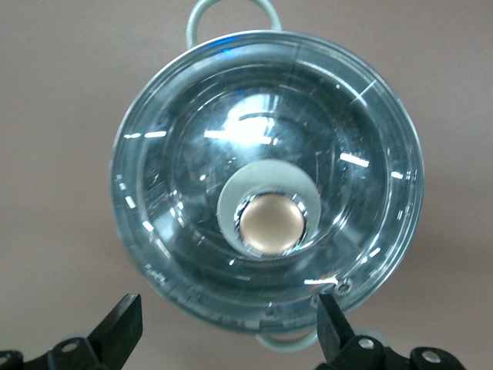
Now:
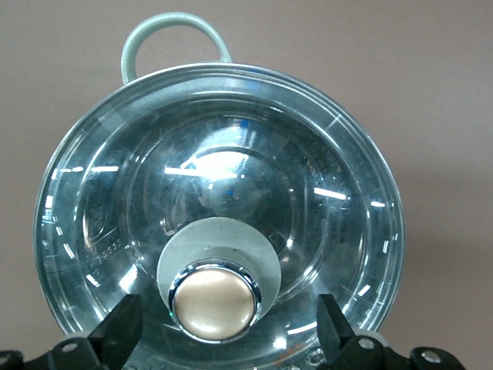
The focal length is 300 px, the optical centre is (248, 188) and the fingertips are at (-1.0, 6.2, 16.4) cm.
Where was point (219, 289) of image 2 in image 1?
[277, 212]
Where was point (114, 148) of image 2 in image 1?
[168, 111]
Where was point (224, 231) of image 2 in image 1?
[276, 171]
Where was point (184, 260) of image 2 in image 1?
[243, 194]
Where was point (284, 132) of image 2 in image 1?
[315, 101]
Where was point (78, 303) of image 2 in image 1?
[136, 243]
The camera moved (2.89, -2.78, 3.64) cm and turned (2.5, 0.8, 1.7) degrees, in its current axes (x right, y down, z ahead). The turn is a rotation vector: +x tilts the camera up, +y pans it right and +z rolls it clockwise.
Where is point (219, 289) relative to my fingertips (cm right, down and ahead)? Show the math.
Match in image 1: (277, 212)
Lens distortion: small
With the camera's turn undone = (277, 212) rotated by (-2.5, -0.8, -1.7) degrees = (274, 224)
Shift in y = 224 - 289 = -65 px
Pixels from centre = 224 - 188 = 36 px
Depth = (focal length * move down - pixels from centre * move ahead) / shift = (300 * (-2.78) - 36 * 3.64) / (-65) = (-834 - 131.04) / (-65) = -965.04 / (-65) = 14.8 cm
Right of the camera = (x - centre x) * depth / focal length = (219 - 248) * 14.8 / 300 = -1.4 cm
Down from the camera = (y - centre y) * depth / focal length = (289 - 188) * 14.8 / 300 = 5.0 cm
Offset = (right, down, depth) - fingertips = (-1.4, 5.0, 14.8) - (-1.0, 6.2, 16.4) = (-0.4, -1.2, -1.6) cm
Between the fingers? maybe
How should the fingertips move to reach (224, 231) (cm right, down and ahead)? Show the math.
Match in image 1: (276, 171)
Lens distortion: small
With the camera's turn undone = (276, 171) rotated by (-2.5, -0.8, -1.7) degrees = (271, 183)
Shift in y = 183 - 231 = -48 px
Pixels from centre = 183 - 188 = -5 px
Depth = (focal length * move down - pixels from centre * move ahead) / shift = (300 * (-2.78) - (-5) * 3.64) / (-48) = (-834 - (-18.2)) / (-48) = -815.8 / (-48) = 17.0 cm
Right of the camera = (x - centre x) * depth / focal length = (224 - 248) * 17.0 / 300 = -1.4 cm
Down from the camera = (y - centre y) * depth / focal length = (231 - 188) * 17.0 / 300 = 2.4 cm
Offset = (right, down, depth) - fingertips = (-1.4, 2.4, 17.0) - (-1.0, 6.2, 16.4) = (-0.4, -3.8, 0.6) cm
Between the fingers? no
